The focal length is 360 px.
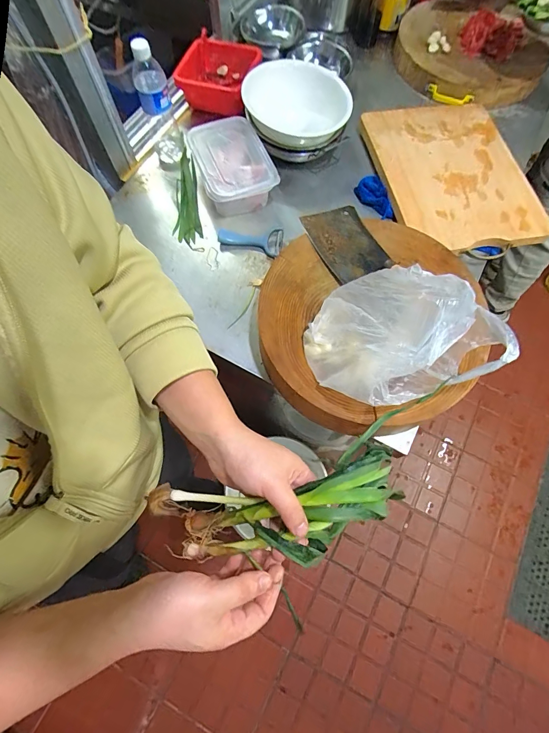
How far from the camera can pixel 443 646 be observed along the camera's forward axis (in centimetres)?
119.9

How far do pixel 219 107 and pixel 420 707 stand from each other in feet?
5.870

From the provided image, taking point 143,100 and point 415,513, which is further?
point 415,513

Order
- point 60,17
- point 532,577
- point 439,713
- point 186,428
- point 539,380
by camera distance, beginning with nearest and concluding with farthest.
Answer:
point 186,428
point 60,17
point 439,713
point 532,577
point 539,380

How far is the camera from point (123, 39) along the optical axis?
1.506 meters

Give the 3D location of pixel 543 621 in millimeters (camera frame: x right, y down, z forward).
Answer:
(940, 891, 1252)

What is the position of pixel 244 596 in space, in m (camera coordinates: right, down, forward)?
(-0.026, 0.199, 0.310)

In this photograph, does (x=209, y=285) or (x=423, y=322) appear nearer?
(x=423, y=322)

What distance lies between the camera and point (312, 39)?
0.921m

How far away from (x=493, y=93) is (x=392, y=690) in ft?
5.817

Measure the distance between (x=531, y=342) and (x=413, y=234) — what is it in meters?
1.319

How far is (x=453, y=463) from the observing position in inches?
55.33

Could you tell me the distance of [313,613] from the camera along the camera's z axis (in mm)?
1235

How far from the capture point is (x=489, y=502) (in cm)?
137.6

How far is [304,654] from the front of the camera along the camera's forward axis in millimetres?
1197

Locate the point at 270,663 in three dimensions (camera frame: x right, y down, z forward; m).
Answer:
(-0.013, 0.983, 1.186)

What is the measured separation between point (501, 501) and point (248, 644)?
106.7 cm

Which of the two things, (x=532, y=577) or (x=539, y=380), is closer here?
(x=532, y=577)

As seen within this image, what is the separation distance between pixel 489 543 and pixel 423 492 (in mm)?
284

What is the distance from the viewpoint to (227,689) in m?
1.158

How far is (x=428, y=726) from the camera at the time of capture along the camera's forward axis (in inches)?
43.79

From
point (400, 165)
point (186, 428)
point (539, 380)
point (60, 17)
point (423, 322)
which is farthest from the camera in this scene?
point (539, 380)

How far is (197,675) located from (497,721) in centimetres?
96.3
